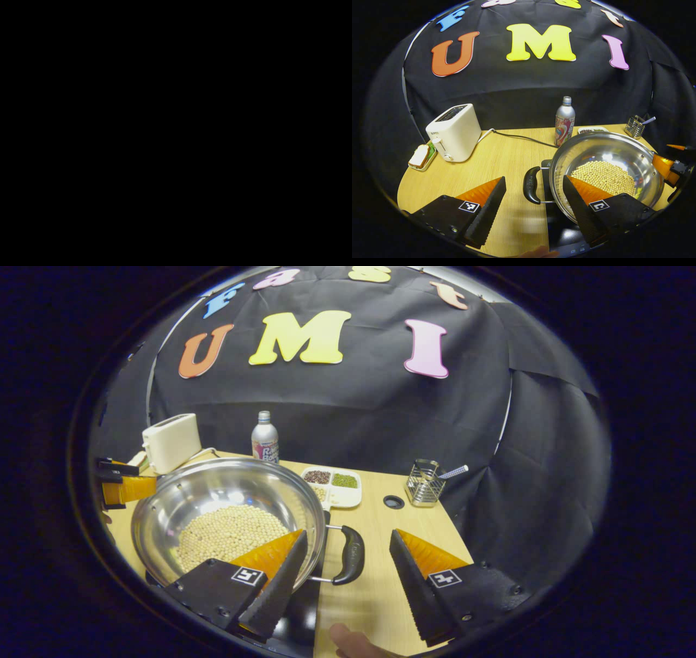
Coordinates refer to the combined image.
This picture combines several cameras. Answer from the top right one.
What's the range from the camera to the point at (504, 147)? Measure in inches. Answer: 15.8 in.
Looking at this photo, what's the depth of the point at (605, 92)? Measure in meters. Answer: 0.496 m.
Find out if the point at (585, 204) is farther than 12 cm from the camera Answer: No.
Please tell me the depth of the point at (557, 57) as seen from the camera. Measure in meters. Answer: 0.433 m.
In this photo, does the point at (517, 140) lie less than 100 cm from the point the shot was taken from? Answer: Yes.
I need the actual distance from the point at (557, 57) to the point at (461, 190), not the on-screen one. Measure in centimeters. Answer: 70.0 cm.
